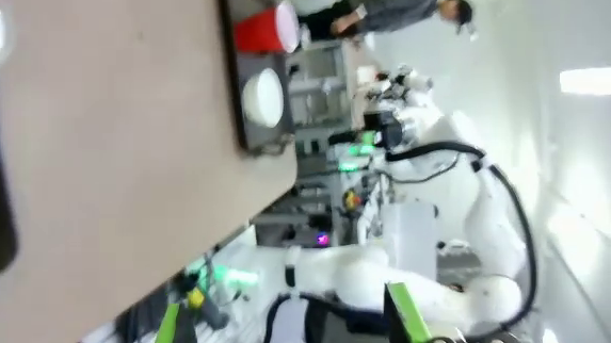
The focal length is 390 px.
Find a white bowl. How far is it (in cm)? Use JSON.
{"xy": [261, 96], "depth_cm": 74.9}
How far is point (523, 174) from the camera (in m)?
4.168
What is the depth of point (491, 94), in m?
4.421
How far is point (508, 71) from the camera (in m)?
4.286
